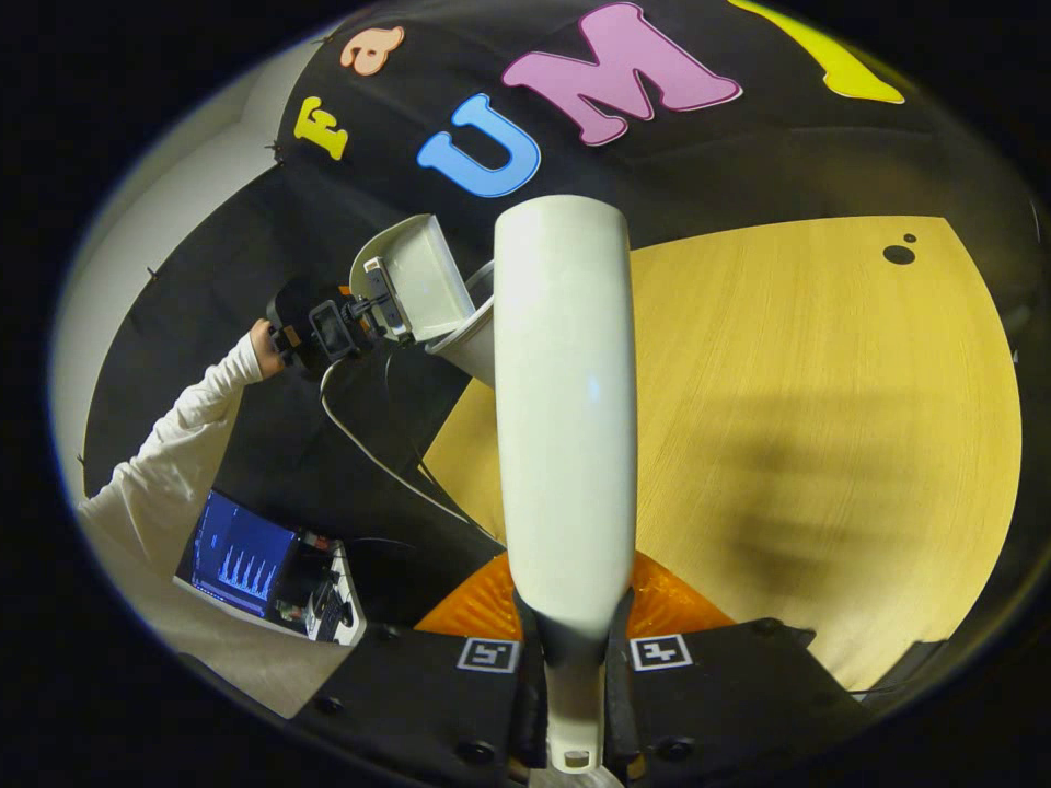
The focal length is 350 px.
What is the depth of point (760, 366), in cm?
41.5
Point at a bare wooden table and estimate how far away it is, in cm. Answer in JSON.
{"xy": [827, 438], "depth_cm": 30.1}
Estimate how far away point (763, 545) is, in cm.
28.8
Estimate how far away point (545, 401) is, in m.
0.085
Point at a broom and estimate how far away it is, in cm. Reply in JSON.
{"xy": [564, 405], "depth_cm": 8.5}
